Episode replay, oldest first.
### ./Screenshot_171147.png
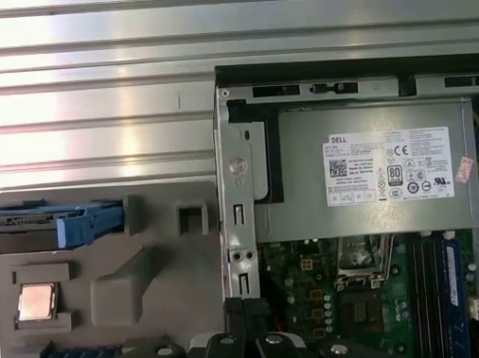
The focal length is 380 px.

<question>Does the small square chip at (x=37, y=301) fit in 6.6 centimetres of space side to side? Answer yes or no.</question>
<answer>yes</answer>
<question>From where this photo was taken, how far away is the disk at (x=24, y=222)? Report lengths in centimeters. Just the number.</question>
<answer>22.1</answer>
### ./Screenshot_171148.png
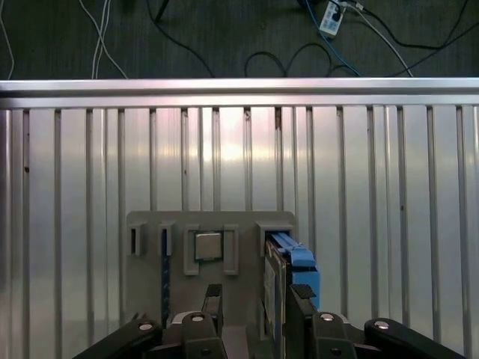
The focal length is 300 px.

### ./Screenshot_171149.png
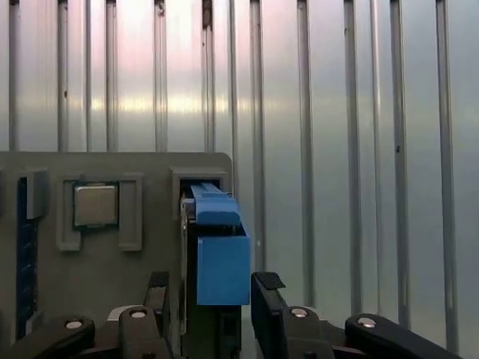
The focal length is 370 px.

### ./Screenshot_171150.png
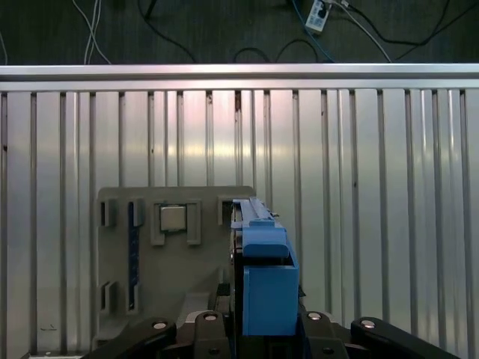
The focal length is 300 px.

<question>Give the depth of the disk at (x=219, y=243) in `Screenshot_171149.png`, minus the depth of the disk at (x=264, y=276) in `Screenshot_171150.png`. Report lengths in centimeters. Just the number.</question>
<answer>3.1</answer>
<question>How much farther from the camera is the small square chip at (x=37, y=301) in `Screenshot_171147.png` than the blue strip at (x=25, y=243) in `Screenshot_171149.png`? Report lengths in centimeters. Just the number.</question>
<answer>8.1</answer>
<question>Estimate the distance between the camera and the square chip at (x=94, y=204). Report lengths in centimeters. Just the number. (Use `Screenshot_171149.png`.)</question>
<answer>28.2</answer>
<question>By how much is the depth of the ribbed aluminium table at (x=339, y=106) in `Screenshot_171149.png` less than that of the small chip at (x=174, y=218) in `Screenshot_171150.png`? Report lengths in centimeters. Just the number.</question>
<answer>7.9</answer>
